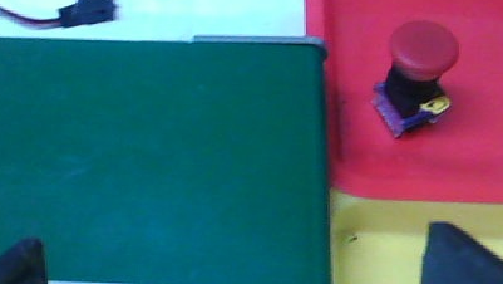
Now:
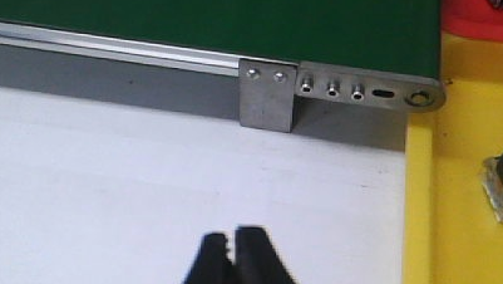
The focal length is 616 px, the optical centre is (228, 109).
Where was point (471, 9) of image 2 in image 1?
[370, 138]
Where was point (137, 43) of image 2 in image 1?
out of view
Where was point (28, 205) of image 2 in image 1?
out of view
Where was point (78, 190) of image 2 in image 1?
out of view
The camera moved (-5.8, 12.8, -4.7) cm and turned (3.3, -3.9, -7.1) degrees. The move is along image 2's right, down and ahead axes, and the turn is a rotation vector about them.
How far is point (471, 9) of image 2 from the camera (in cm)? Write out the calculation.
In image 1: (370, 138)
Lens distortion: small
Without the rotation = (370, 138) rotated by (-3.3, 3.9, 7.1) degrees = (409, 195)
Disparity in y = 195 - 9 = 186 px
Pixels from centre = 195 - 109 = 86 px
Depth = (focal length · move down - pixels from centre · move ahead) / disparity = (616 · 12.8 - 86 · (-4.7)) / 186 = (7884.8 - (-404.2)) / 186 = 8289 / 186 = 44.6 cm
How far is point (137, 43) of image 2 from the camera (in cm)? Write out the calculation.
In image 1: out of view, so can't triangulate
Depth ≈ 35.5 cm
